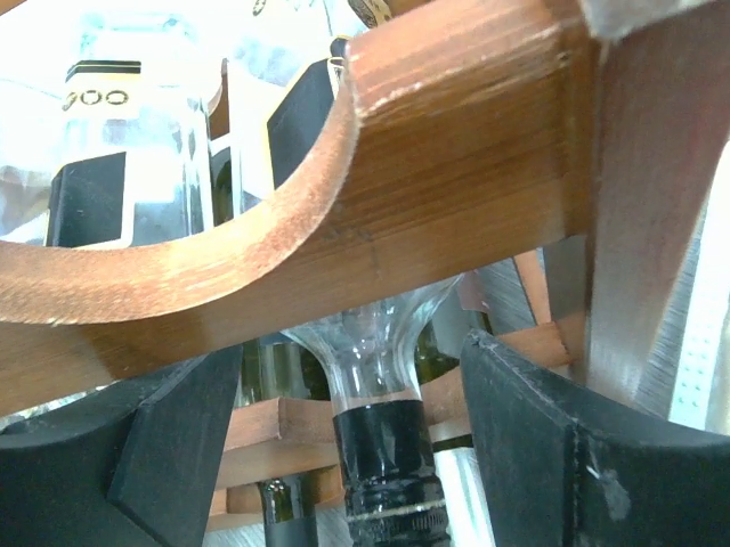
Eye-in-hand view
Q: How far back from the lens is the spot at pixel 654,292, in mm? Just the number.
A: 85
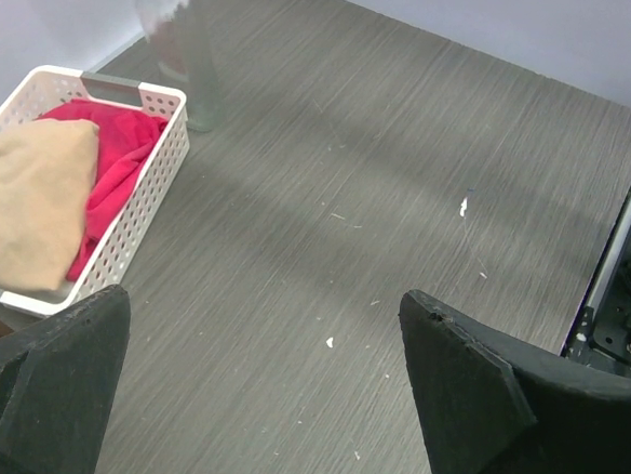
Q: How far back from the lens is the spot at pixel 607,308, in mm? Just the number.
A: 498
